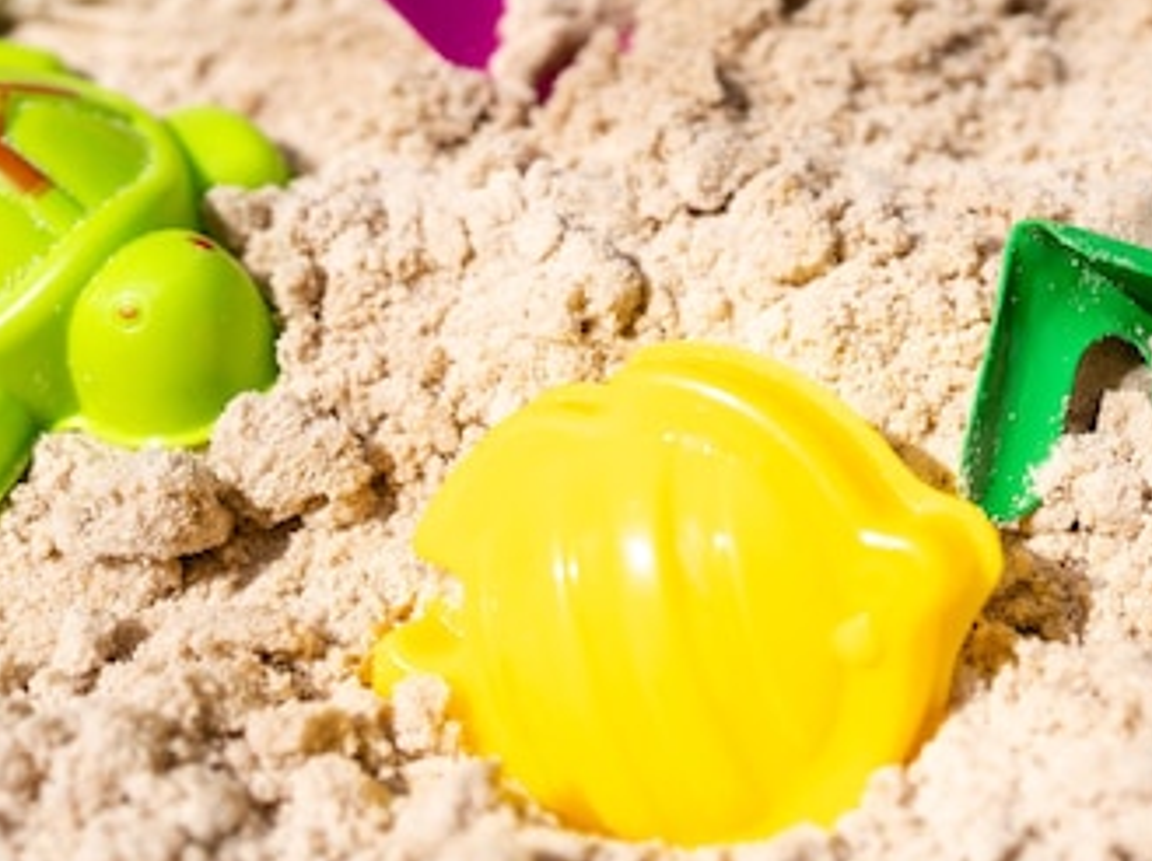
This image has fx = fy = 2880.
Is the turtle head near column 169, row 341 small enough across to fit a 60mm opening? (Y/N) Y
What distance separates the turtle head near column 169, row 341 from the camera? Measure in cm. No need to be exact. 52cm
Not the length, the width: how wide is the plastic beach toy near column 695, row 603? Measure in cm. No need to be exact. 10cm
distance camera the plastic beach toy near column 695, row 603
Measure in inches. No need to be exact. 18in
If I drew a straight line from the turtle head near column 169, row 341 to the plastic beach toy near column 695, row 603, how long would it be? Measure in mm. 122mm
